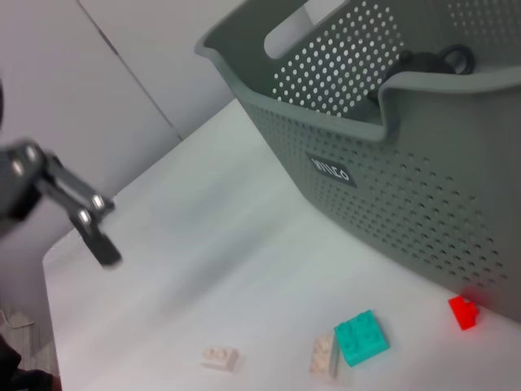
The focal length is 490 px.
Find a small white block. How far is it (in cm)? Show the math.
Location: (221, 358)
Edges: (218, 369), (221, 347)
Apparent size = sqrt((221 - 218)^2 + (369 - 347)^2) = 22 px
Physical size ≈ 1.8 cm
Distance = focal length * physical size / apparent size = 490 * 1.8 / 22 = 40.1 cm
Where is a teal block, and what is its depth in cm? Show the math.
Location: (361, 337)
Edges: (340, 348), (380, 328)
Apparent size = sqrt((380 - 340)^2 + (348 - 328)^2) = 45 px
Physical size ≈ 3.2 cm
Distance = focal length * physical size / apparent size = 490 * 3.2 / 45 = 34.8 cm
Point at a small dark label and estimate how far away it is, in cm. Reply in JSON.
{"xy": [330, 169], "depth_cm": 35.6}
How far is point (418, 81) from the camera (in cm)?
19.7
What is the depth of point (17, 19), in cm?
71.7
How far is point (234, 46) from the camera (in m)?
0.468
